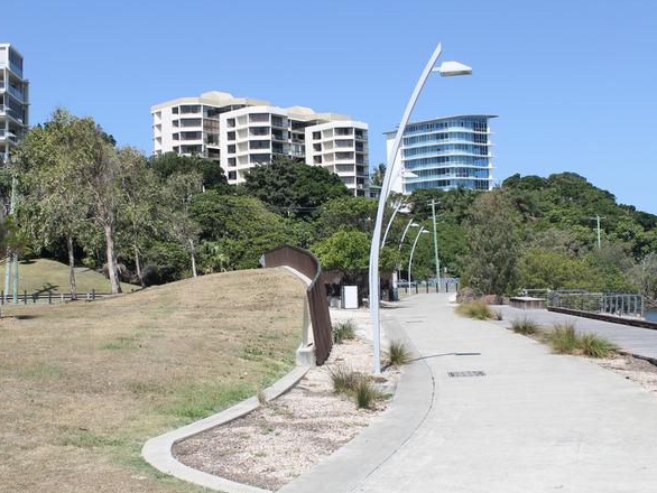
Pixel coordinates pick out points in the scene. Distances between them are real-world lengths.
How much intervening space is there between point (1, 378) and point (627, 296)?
2976 centimetres

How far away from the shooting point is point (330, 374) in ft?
47.6

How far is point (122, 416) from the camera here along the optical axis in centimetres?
1000

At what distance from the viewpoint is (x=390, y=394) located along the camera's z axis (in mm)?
13060

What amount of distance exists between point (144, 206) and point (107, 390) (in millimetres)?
49213

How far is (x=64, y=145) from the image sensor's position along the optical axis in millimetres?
47613

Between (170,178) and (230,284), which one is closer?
(230,284)

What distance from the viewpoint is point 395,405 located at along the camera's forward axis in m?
12.0

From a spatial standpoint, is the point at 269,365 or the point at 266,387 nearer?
the point at 266,387

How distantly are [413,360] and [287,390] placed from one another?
5.50 meters

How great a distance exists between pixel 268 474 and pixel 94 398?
3.97m

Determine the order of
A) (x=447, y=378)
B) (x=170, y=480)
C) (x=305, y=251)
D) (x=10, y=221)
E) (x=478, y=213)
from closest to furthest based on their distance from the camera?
(x=170, y=480) → (x=447, y=378) → (x=10, y=221) → (x=305, y=251) → (x=478, y=213)

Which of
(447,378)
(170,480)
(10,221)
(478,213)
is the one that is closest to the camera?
(170,480)

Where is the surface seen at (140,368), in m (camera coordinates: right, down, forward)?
(-3.04, 1.97, 13.54)

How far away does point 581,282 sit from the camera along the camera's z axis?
62.1 metres

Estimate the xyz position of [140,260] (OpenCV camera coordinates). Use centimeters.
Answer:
(-1629, 122, 7257)

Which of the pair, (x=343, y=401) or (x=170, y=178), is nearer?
(x=343, y=401)

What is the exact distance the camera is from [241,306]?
3067 cm

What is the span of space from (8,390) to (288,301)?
832 inches

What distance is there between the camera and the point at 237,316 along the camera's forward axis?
87.4ft

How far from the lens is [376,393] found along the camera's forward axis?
1229 centimetres

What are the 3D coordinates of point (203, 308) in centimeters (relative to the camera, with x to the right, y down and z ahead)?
(-447, 222, 2992)

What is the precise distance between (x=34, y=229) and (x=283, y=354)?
4593cm
